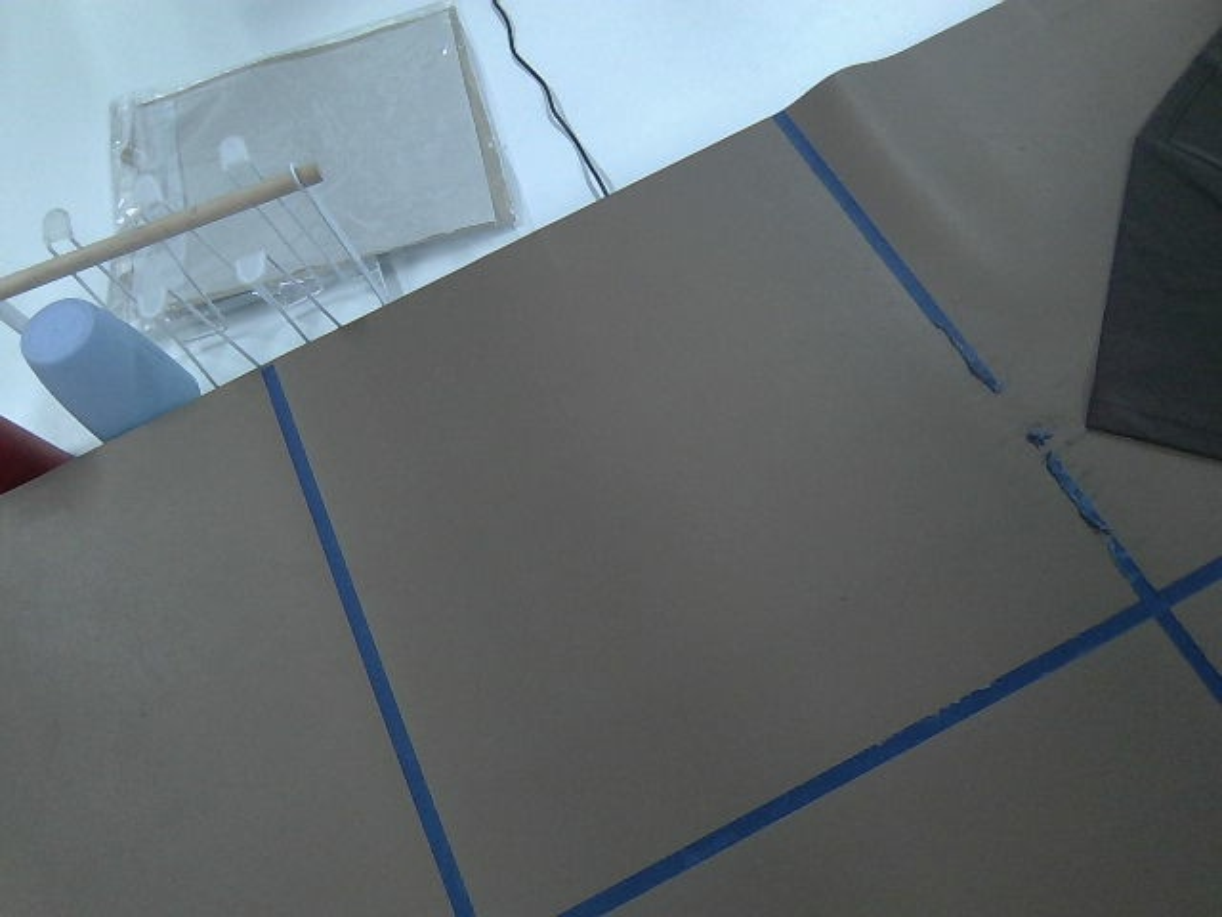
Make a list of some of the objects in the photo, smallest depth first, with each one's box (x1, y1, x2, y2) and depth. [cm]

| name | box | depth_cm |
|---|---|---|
| black fabric | [1086, 32, 1222, 458] | 52.3 |
| light blue cup | [21, 298, 200, 441] | 59.4 |
| red cup | [0, 416, 71, 493] | 62.8 |
| clear plastic bag | [111, 4, 516, 298] | 81.0 |

